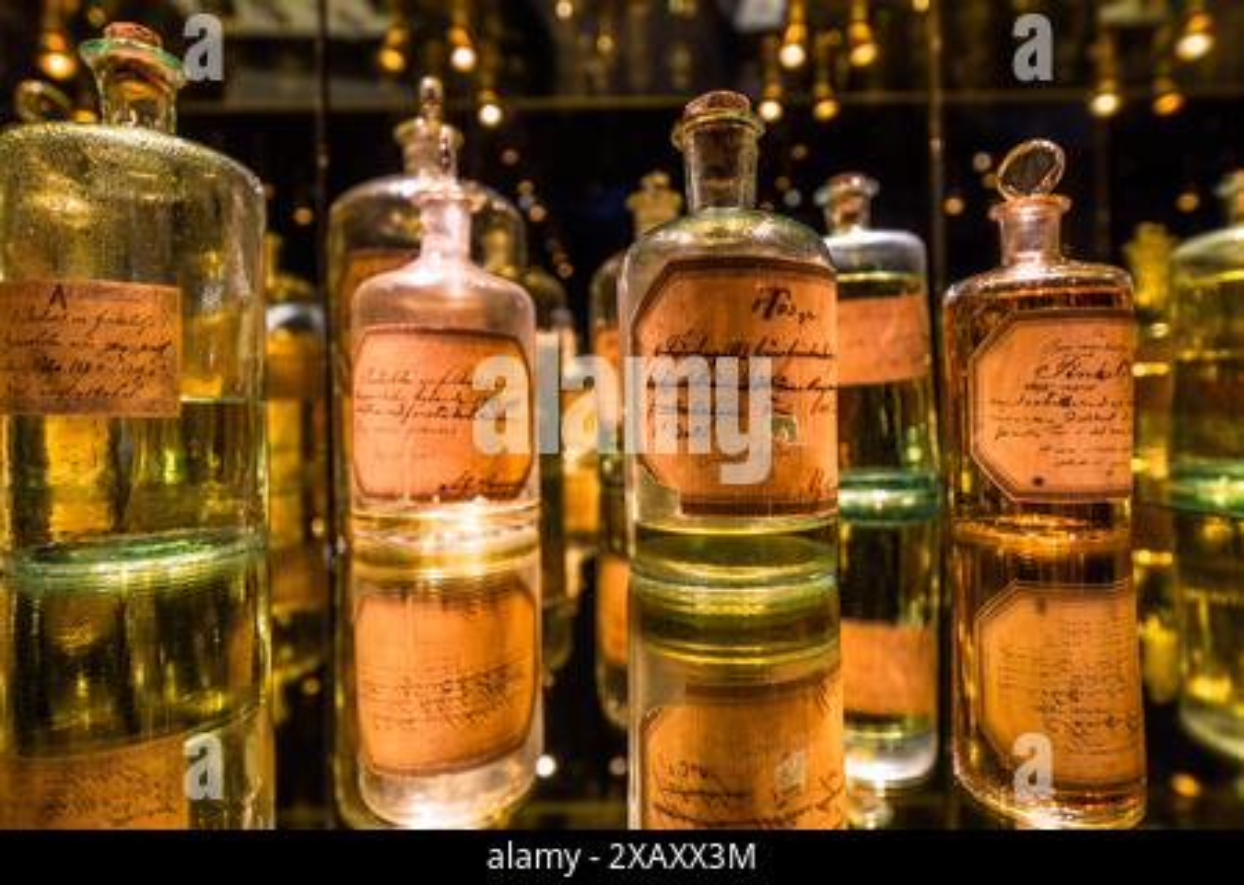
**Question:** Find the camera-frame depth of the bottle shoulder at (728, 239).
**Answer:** Maybe 42.4 cm.

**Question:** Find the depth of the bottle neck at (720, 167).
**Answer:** Maybe 44.6 cm.

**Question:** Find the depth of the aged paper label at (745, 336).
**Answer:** Maybe 39.5 cm.

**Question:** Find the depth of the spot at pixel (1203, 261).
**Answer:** Maybe 61.6 cm.

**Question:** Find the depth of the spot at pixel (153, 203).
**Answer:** Maybe 44.8 cm.

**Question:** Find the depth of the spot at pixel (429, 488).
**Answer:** Maybe 48.3 cm.

